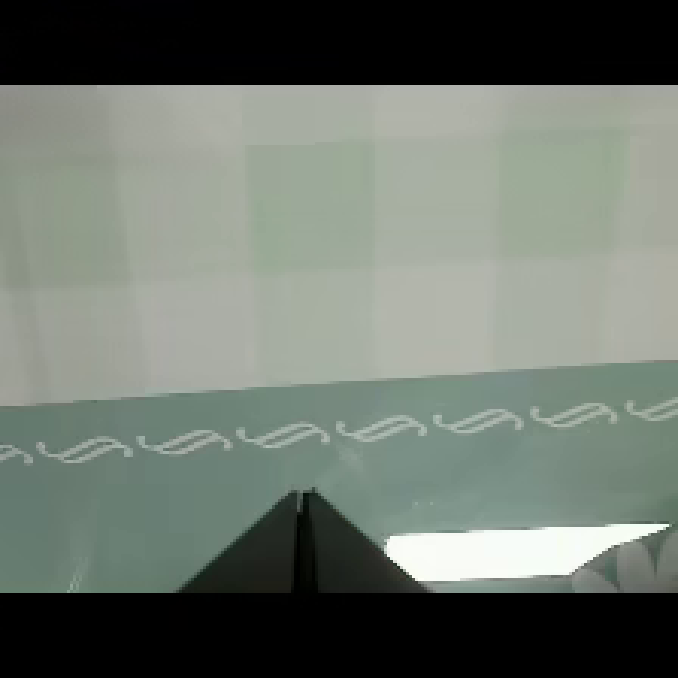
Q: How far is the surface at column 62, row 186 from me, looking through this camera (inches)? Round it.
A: 9
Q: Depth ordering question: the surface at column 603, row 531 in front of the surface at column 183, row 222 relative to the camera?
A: No.
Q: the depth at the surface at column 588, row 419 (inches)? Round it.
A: 11
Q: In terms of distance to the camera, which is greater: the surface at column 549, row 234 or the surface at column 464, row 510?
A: surface at column 464, row 510
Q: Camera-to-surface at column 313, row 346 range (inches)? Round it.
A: 10
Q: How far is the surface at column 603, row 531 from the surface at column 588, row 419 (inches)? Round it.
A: 2
